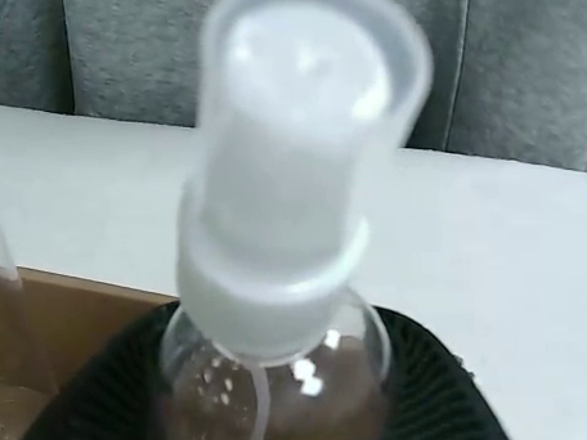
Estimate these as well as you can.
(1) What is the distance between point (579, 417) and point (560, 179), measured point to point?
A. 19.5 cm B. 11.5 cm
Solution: B.
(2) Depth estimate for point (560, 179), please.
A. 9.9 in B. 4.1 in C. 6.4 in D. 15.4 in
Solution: A.
